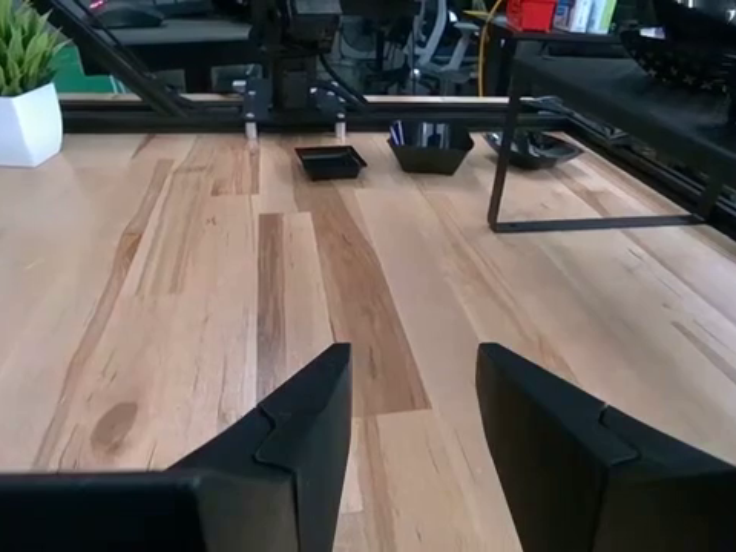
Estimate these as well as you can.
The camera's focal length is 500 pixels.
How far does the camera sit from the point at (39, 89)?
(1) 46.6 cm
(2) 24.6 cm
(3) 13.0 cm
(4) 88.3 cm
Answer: (1) 46.6 cm
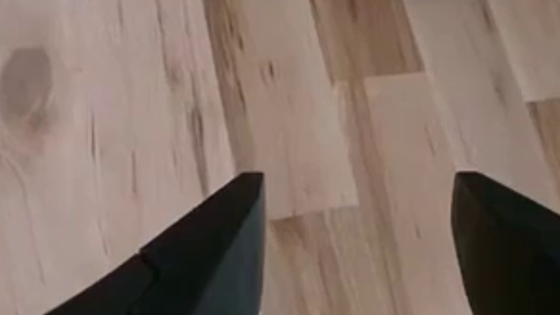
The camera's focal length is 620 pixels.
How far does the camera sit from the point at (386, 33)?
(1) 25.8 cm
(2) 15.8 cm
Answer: (1) 25.8 cm
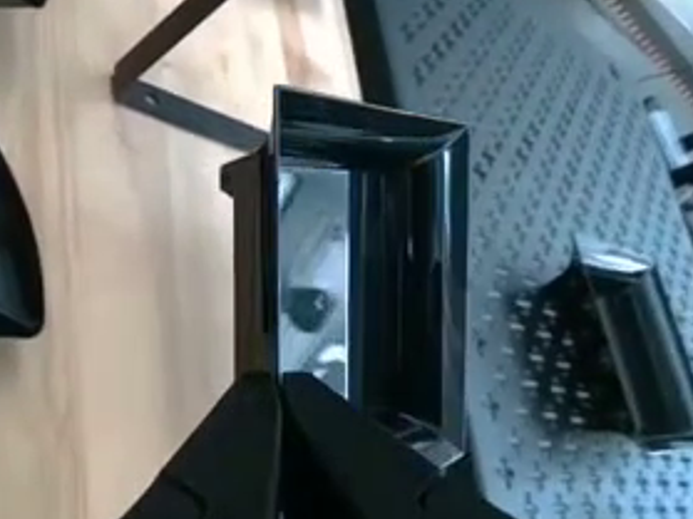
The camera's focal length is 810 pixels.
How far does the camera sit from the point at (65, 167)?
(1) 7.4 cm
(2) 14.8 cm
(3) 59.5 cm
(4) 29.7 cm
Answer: (4) 29.7 cm
